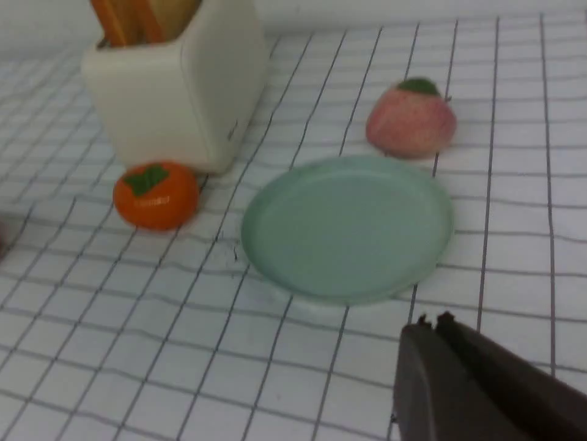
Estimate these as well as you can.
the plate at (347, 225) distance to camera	513 millimeters
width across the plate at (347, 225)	185 millimeters
